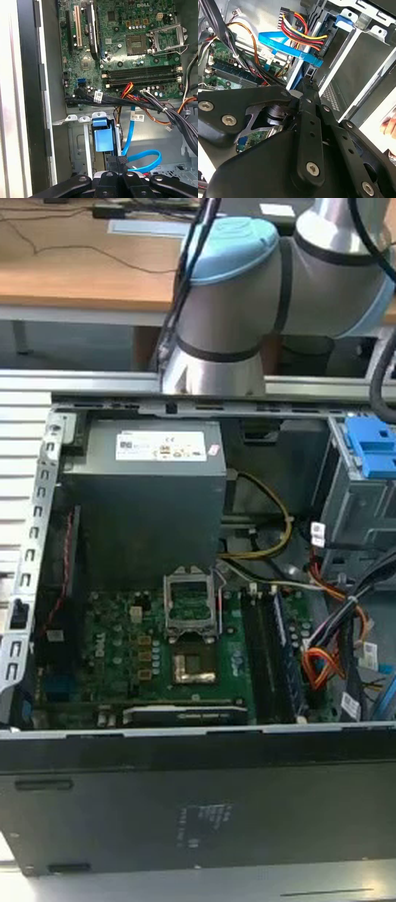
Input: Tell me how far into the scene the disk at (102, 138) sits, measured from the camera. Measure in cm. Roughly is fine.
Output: 20cm
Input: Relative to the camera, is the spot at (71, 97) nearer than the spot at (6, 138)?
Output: yes
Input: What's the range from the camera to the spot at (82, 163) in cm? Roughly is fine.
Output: 35cm
